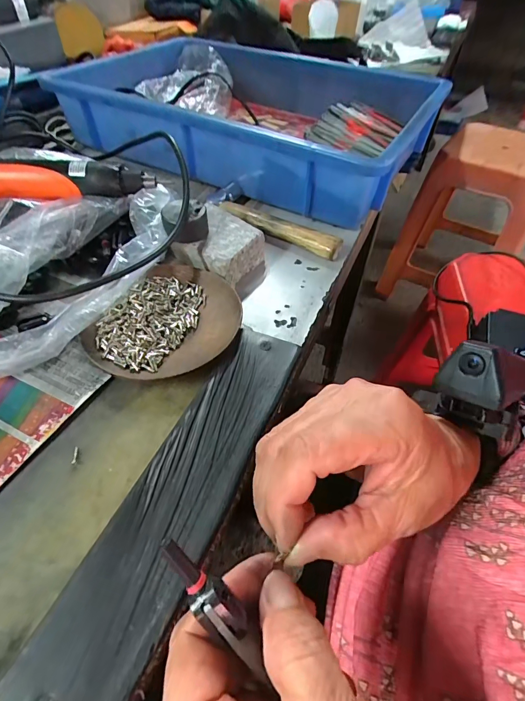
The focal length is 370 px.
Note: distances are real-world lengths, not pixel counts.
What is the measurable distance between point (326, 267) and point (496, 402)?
0.205 meters

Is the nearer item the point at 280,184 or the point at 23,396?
the point at 23,396

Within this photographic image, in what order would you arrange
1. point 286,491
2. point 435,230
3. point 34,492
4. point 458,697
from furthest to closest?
point 435,230 → point 34,492 → point 458,697 → point 286,491

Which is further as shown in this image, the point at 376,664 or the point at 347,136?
the point at 347,136

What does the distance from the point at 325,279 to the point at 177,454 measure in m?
0.203

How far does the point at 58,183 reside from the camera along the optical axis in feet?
1.050

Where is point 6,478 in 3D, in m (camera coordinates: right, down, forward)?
(-0.144, 0.072, 0.209)

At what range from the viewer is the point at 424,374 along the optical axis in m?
0.899

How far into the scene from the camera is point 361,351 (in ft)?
4.500

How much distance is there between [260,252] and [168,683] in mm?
297

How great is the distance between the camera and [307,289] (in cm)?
32.5

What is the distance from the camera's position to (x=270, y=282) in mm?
333

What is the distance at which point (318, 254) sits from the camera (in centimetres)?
35.3

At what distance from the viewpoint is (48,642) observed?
6.18 inches

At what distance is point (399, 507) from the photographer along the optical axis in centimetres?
15.4

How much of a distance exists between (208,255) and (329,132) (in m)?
0.277

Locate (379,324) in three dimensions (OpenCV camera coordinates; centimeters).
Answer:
(41.3, -9.3, 130.8)

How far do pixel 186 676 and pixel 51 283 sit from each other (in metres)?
0.299

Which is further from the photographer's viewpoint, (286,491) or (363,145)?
(363,145)

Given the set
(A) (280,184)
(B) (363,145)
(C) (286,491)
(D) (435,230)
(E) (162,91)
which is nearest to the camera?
(C) (286,491)

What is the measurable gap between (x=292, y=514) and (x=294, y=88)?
0.661m

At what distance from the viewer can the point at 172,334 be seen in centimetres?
27.2

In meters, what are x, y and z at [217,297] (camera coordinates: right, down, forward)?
(-0.035, -0.042, 0.296)
